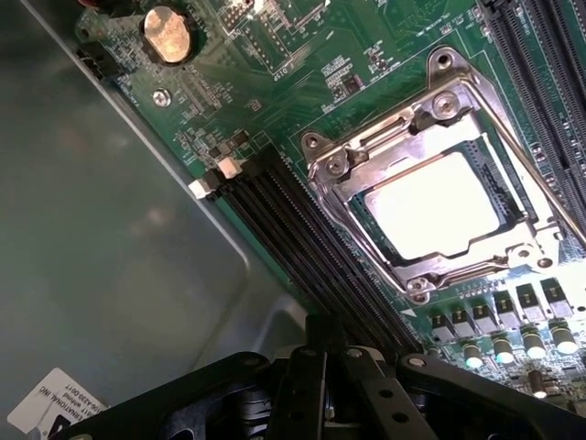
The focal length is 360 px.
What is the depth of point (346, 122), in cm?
14.1
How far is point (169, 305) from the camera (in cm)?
14.5
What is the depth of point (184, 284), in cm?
15.4
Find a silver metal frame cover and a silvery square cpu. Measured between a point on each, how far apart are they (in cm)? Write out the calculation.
Silver metal frame cover: pixel (430, 174), depth ≈ 13.5 cm
Silvery square cpu: pixel (439, 206), depth ≈ 14.1 cm
Offset across the image ≈ 1.3 cm
Depth offset = 14.1 - 13.5 = 0.6 cm
Total distance = sqrt(offset across the image^2 + depth offset^2) = sqrt(1.3^2 + 0.6^2) = 1.4 cm
